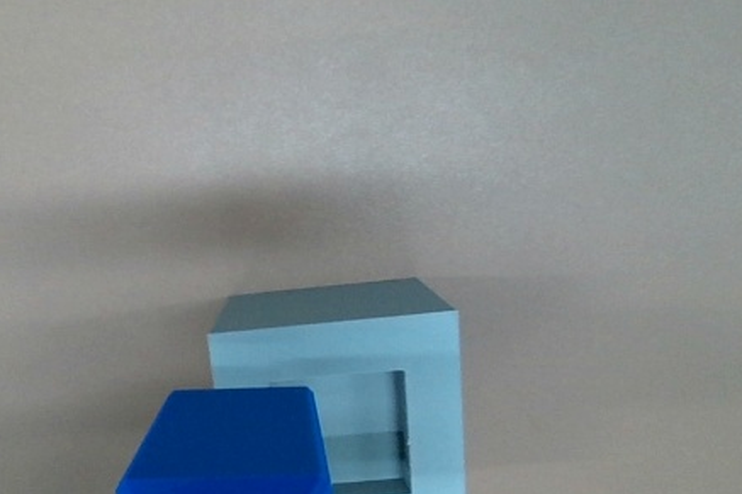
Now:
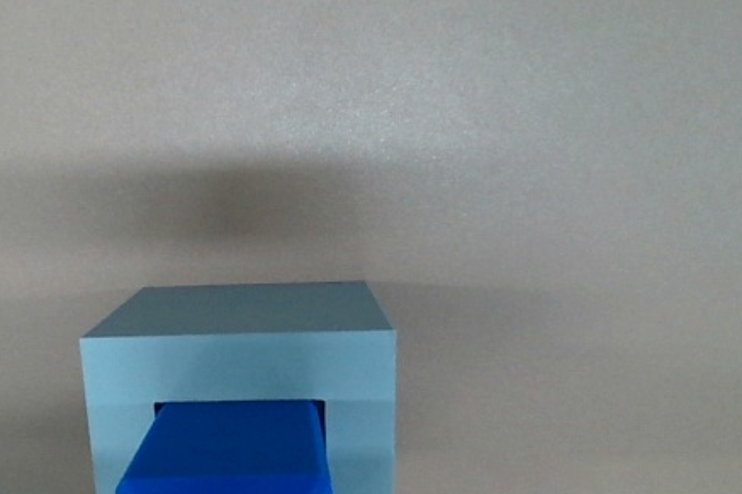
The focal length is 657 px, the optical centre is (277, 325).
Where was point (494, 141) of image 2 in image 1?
[517, 151]
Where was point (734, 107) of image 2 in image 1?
[714, 109]
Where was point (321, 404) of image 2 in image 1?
[401, 376]
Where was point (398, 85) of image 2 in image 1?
[434, 110]
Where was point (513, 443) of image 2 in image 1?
[551, 405]
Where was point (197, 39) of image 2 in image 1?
[266, 84]
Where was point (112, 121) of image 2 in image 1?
[198, 156]
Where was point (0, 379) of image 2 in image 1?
[110, 380]
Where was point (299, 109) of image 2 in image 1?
[353, 136]
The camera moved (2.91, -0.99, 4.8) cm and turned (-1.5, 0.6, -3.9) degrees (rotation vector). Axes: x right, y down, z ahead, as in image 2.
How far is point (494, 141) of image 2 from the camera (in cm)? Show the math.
Match in image 1: (517, 151)
Lens distortion: small
Without the rotation = (517, 151) rotated by (1.5, -0.6, 3.9) degrees = (523, 150)
Disparity in x = 523 - 494 = 29 px
Pixels from centre = 523 - 277 = 246 px
Depth = (focal length · move right - pixels from centre · move ahead) / disparity = (657 · 2.91 - 246 · 4.8) / 29 = (1911.87 - 1180.8) / 29 = 731.07 / 29 = 25.2 cm
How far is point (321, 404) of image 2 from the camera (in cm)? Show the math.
Match in image 1: (401, 376)
Lens distortion: small
Without the rotation = (401, 376) rotated by (1.5, -0.6, 3.9) degrees = (391, 367)
Disparity in x = 391 - 321 = 70 px
Pixels from centre = 391 - 277 = 114 px
Depth = (focal length · move right - pixels from centre · move ahead) / disparity = (657 · 2.91 - 114 · 4.8) / 70 = (1911.87 - 547.2) / 70 = 1364.67 / 70 = 19.5 cm
